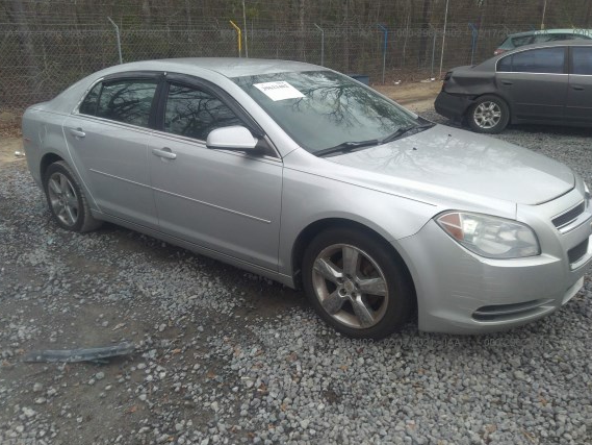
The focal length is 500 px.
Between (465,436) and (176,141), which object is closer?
(465,436)

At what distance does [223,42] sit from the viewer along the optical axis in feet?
37.2

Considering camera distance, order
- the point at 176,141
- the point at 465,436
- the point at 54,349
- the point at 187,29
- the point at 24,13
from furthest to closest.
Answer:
the point at 187,29
the point at 24,13
the point at 176,141
the point at 54,349
the point at 465,436

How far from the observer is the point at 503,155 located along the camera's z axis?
3.28 metres

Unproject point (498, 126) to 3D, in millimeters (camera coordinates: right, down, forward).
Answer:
(3315, -1564, 8106)

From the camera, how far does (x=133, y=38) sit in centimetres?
1018

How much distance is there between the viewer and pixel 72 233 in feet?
15.1

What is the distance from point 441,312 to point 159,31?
9.53m

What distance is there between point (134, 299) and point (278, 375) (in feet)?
4.39

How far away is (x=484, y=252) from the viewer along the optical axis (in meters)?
2.49

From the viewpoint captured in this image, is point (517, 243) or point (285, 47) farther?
point (285, 47)

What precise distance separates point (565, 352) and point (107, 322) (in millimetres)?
2750

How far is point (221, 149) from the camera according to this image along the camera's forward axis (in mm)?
3228

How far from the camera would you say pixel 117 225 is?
4.77 meters

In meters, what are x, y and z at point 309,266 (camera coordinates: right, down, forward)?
(0.08, 0.26, 3.02)

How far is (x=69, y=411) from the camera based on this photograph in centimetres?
250

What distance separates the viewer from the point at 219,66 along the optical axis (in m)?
3.73

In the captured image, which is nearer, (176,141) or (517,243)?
(517,243)

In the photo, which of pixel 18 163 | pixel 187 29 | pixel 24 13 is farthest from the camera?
pixel 187 29

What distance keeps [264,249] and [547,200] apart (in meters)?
1.67

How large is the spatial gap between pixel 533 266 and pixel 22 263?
3.73 metres

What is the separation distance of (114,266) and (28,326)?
0.89 metres

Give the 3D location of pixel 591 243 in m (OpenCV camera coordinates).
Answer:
(1.78, 0.13, 2.99)
